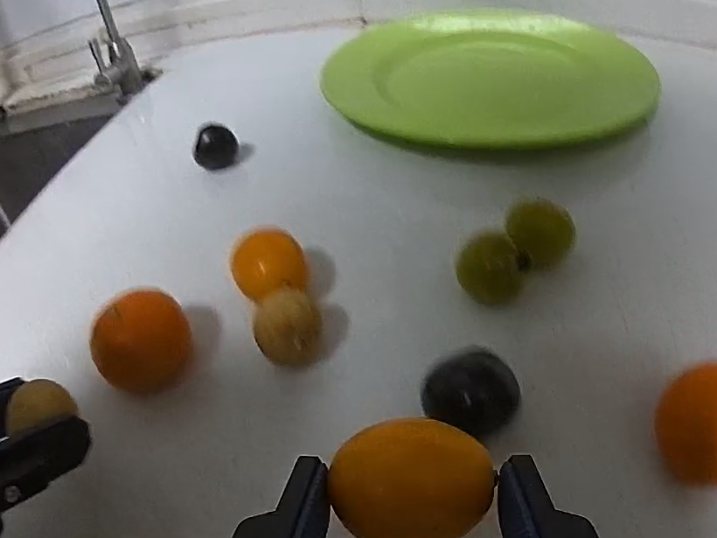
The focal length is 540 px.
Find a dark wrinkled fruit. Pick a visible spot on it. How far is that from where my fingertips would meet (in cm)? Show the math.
Where the fingertips would meet: at (417, 473), depth: about 12.9 cm
Dark wrinkled fruit: at (471, 393), depth: about 15.7 cm
Forward = object depth - fingertip depth = 15.7 - 12.9 = 2.8 cm
Right of the fingertips: about 1.6 cm
Down from the fingertips: about -1.6 cm
Distance = sqrt(forward^2 + right^2 + down^2) = sqrt(2.8^2 + 1.6^2 + (-1.6)^2) = 3.6 cm
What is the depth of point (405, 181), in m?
0.267
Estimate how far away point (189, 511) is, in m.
0.163
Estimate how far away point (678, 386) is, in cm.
15.0
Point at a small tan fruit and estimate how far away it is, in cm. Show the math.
Location: (286, 325)
Edge pixels: (287, 287), (287, 366)
Span in pixels = 366 - 287 = 79 px
Real span: about 2.8 cm
Depth = focal length * real span / span in pixels = 540 * 2.8 / 79 = 19.1 cm
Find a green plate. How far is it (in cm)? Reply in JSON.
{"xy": [481, 76], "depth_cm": 33.3}
